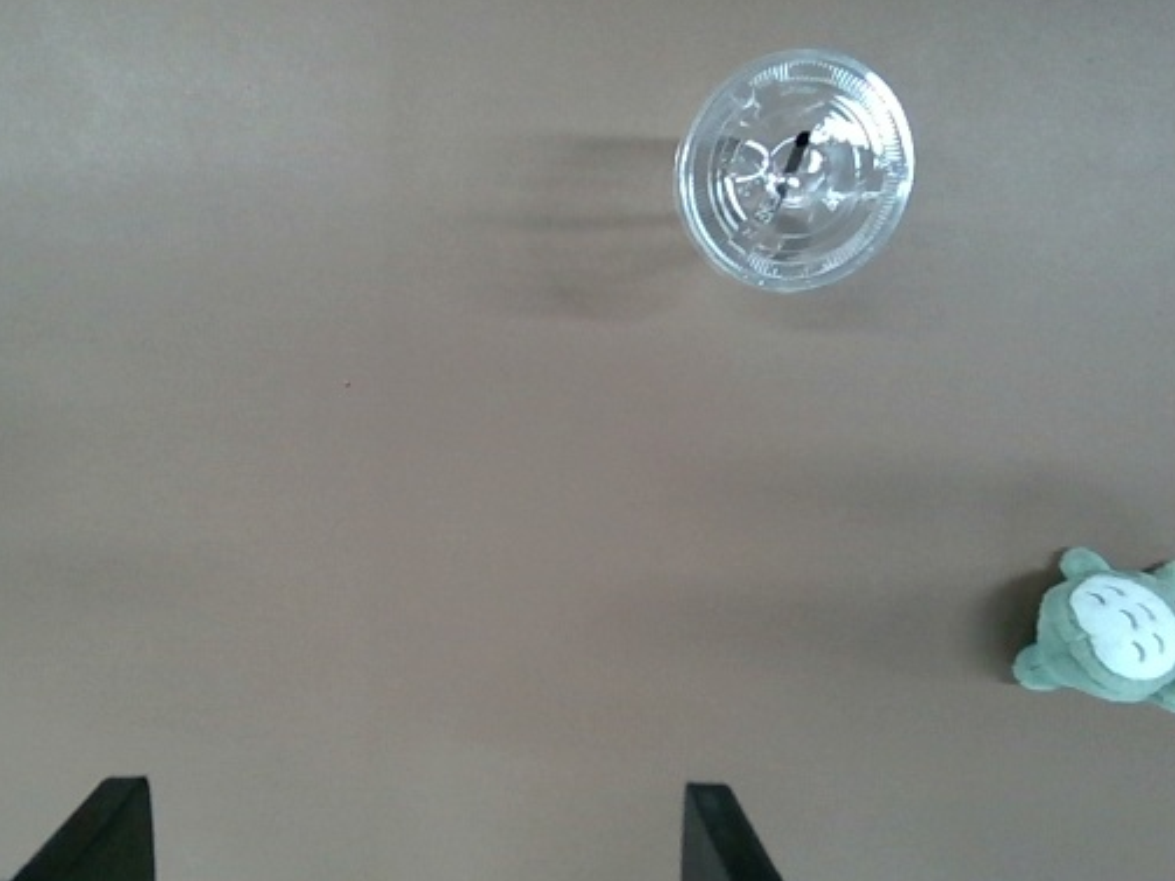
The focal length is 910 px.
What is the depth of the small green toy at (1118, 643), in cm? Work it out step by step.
Physical size ≈ 7.5 cm
Edge pixels: (1109, 700), (1131, 573)
Size in pixels = √((1131 − 1109)² + (700 − 573)²) = 129 px
Depth = focal length × physical size / size in pixels = 910 × 7.5 / 129 = 52.9 cm
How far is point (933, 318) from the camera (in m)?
0.53
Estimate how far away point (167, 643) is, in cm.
60.5
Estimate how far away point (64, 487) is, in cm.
58.0
